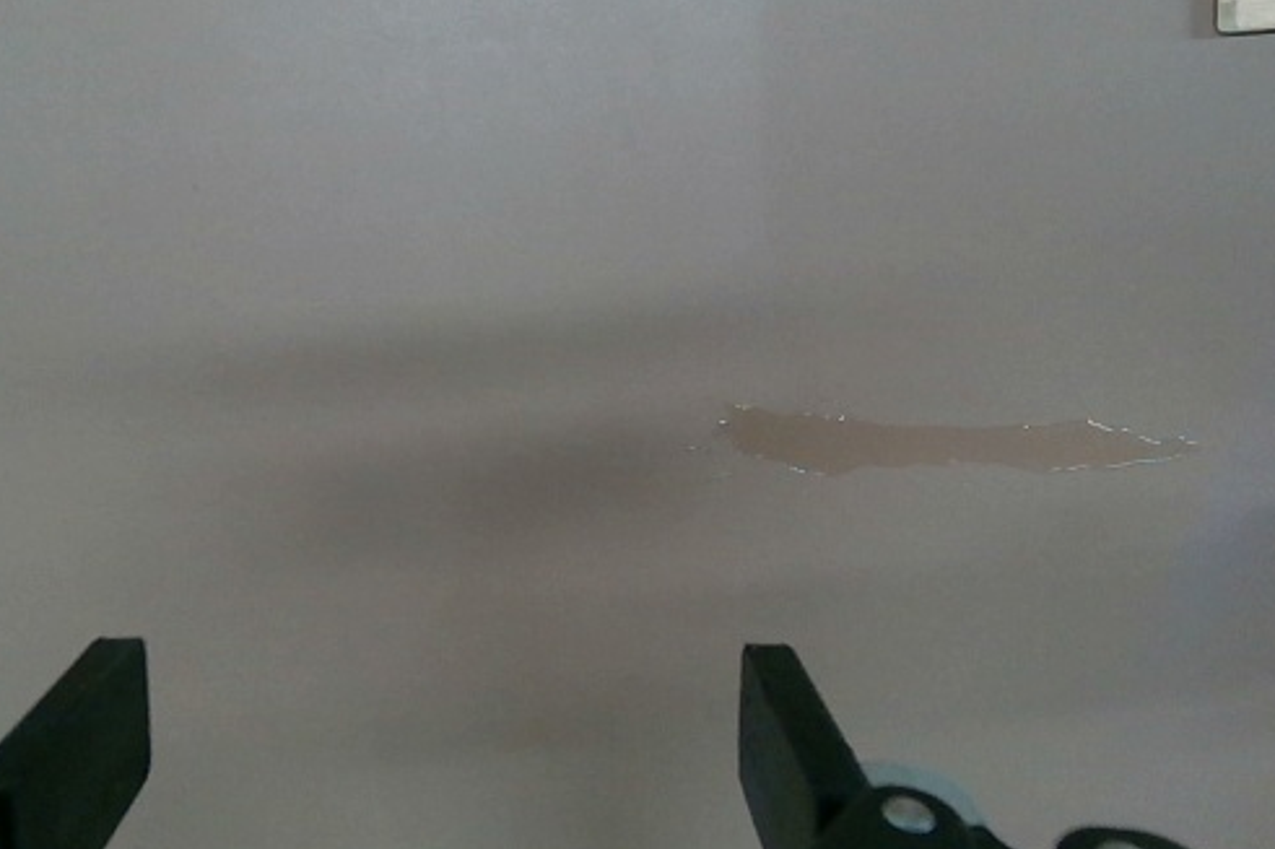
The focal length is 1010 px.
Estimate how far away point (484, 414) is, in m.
0.58
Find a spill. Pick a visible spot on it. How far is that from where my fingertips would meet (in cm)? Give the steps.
Where the fingertips would meet: pixel (448, 666), depth ≈ 16.4 cm
Spill: pixel (806, 442), depth ≈ 58.7 cm
Forward = object depth − fingertip depth = 58.7 − 16.4 = 42.3 cm
Right of the fingertips ≈ 18.2 cm
Down from the fingertips ≈ 2.9 cm
Total distance = √(forward² + right² + down²) = √(42.3² + 18.2² + 2.9²) = 46.1 cm
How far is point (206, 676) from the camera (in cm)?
60.7
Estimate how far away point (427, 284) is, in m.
0.57
